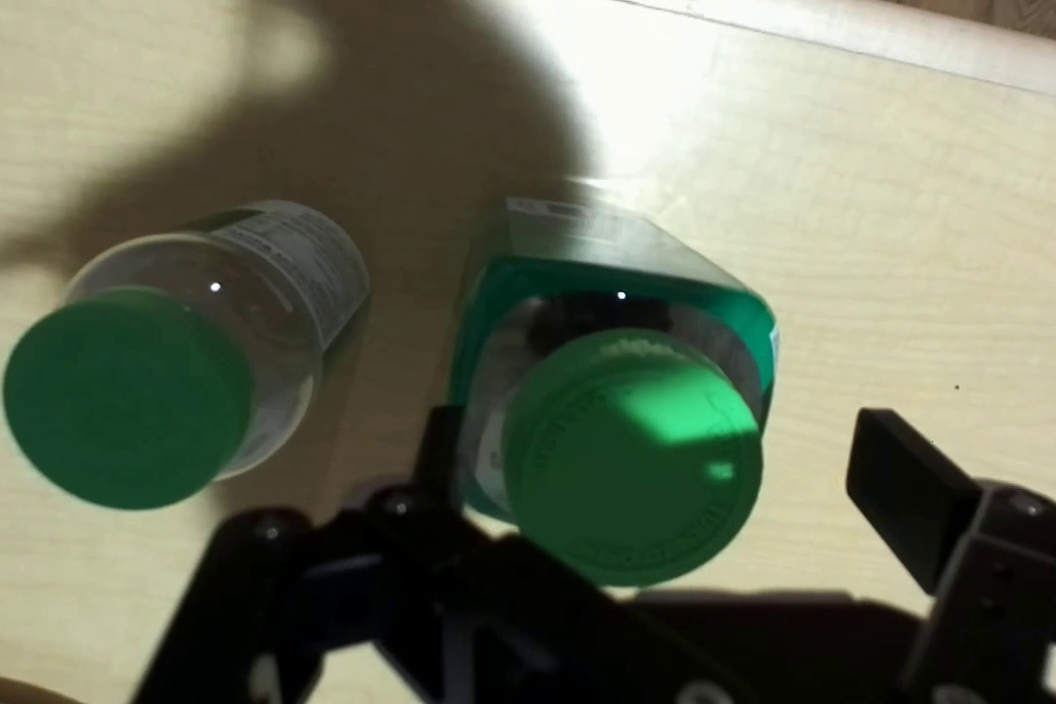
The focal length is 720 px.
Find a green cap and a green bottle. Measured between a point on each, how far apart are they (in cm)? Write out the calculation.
Green cap: at (127, 377), depth ≈ 18.2 cm
Green bottle: at (588, 417), depth ≈ 14.4 cm
Gap across the image ≈ 11.4 cm
Depth gap = 18.2 − 14.4 = 3.8 cm
Distance = √(gap across the image² + depth gap²) = √(11.4² + 3.8²) = 12.0 cm
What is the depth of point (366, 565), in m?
0.112
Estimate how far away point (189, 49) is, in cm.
30.8
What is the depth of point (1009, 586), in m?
0.089
